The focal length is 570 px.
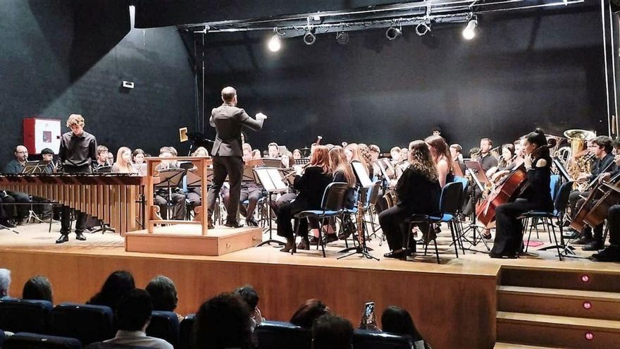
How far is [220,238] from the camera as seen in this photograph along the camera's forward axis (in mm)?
6254

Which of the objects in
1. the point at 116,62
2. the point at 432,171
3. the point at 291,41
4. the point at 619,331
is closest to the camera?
the point at 619,331

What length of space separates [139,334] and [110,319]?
0.54 meters

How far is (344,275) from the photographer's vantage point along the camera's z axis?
5566 millimetres

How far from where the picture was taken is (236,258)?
20.0ft

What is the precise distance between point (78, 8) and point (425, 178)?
30.8 feet

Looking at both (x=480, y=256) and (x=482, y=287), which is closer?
(x=482, y=287)

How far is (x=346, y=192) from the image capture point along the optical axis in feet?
21.3

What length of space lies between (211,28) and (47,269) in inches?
427

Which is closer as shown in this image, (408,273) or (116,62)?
(408,273)

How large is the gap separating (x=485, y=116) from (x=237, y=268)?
10088 mm

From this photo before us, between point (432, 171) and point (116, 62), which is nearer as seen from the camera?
point (432, 171)

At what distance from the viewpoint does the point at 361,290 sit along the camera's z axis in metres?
5.50

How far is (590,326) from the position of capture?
15.7ft

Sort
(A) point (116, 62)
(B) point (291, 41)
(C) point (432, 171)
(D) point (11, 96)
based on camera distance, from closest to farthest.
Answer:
(C) point (432, 171) < (D) point (11, 96) < (A) point (116, 62) < (B) point (291, 41)

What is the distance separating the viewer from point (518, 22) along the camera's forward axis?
13906 mm

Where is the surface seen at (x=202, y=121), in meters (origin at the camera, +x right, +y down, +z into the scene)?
(-3.11, -1.53, 16.50)

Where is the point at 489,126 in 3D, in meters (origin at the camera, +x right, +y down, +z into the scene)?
(4.47, -1.19, 14.23)

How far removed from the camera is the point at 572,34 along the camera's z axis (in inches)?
532

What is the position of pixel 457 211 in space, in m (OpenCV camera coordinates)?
(1.65, 0.42, 6.37)

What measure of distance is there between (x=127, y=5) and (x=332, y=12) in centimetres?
479

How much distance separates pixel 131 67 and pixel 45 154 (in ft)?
11.9

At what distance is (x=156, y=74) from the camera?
47.3ft
